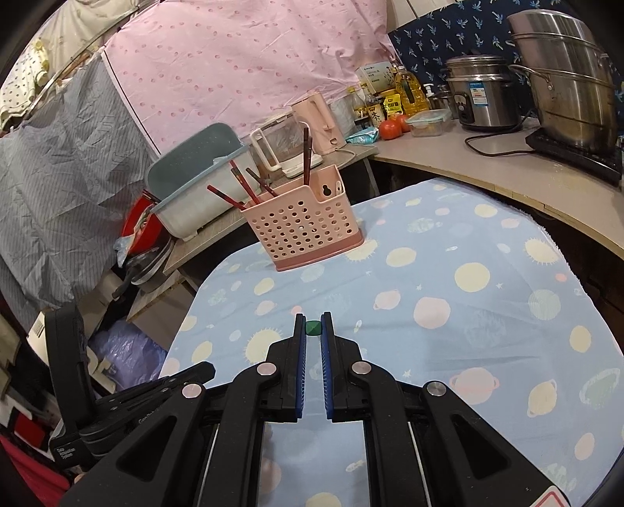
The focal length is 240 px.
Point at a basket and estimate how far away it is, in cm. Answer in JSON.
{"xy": [304, 226], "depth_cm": 42.0}
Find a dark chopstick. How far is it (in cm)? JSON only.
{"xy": [234, 169], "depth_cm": 43.3}
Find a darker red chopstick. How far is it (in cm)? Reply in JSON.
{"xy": [215, 190], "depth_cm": 38.7}
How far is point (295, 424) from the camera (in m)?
0.224
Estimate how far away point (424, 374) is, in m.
0.212
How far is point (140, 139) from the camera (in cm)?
72.5
